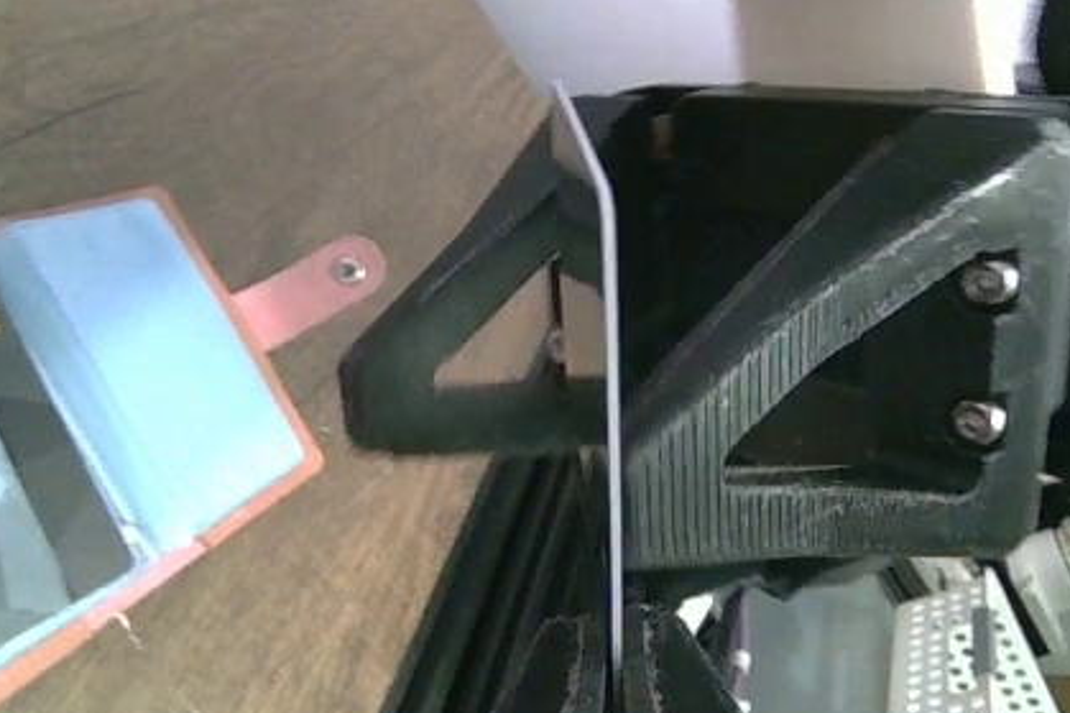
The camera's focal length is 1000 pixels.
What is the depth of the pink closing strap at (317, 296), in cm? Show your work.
Physical span ~ 2.2 cm
Endpoints: (299, 262), (329, 319)
Span in the image = sqrt((329 - 299)**2 + (319 - 262)**2) = 64 px
Depth = focal length * physical span / span in the image = 1000 * 2.2 / 64 = 34.4 cm
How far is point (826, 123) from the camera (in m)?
0.158
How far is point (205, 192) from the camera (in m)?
0.341
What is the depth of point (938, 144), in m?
0.133
